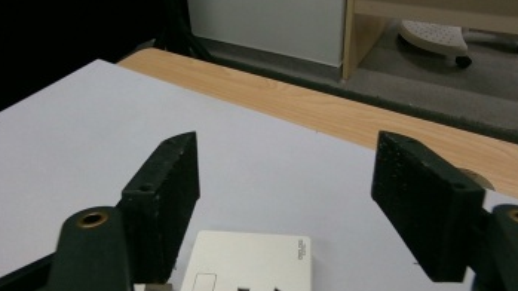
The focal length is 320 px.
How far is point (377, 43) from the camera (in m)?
1.76
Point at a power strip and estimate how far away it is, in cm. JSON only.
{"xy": [250, 269], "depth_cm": 21.7}
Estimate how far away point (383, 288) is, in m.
0.22
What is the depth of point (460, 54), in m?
1.49
